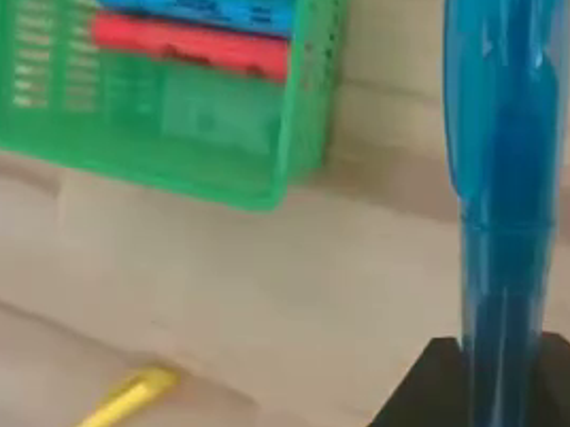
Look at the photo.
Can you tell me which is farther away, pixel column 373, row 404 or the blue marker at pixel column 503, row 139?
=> Pixel column 373, row 404
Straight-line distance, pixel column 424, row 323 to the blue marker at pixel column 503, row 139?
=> Approx. 9.0 inches
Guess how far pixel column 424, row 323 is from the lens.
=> Approx. 11.8 inches
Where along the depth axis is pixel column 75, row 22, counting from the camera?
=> Approx. 13.9 inches
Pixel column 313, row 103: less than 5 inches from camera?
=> No
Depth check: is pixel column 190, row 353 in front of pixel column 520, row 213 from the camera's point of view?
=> No
